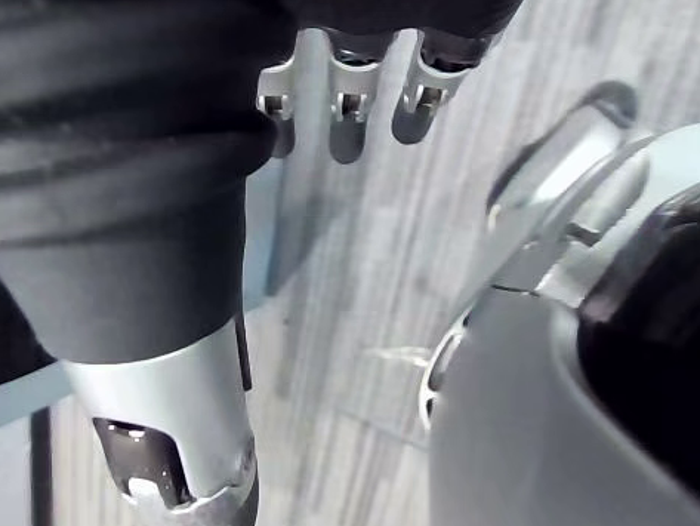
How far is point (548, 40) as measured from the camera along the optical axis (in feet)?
1.643

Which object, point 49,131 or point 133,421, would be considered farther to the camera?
point 133,421

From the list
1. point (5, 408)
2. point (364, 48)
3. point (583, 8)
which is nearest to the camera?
point (364, 48)

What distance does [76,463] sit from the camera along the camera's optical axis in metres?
0.921

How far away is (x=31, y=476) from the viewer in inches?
37.44

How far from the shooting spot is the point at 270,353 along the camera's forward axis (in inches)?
27.52

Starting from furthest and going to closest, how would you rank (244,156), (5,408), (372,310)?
(372,310)
(5,408)
(244,156)

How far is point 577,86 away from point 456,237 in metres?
0.202

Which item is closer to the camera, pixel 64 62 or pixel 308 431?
pixel 64 62

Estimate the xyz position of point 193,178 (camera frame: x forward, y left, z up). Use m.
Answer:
(0.061, 0.022, 0.012)

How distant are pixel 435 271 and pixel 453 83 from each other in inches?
18.20

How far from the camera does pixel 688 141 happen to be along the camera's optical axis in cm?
24.2

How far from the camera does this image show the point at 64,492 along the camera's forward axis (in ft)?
3.142

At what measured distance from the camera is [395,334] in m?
0.625

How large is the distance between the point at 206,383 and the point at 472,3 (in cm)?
9.9

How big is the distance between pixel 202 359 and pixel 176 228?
0.029m

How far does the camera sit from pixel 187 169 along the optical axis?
0.060 metres

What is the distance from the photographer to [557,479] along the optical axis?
5.28 inches

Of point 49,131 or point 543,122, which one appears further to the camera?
point 543,122

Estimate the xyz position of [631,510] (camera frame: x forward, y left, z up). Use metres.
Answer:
(0.108, -0.062, -0.055)

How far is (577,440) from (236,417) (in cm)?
9.6

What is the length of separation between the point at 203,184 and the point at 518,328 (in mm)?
161

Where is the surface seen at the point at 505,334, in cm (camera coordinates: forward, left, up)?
(19.7, -6.4, -3.0)
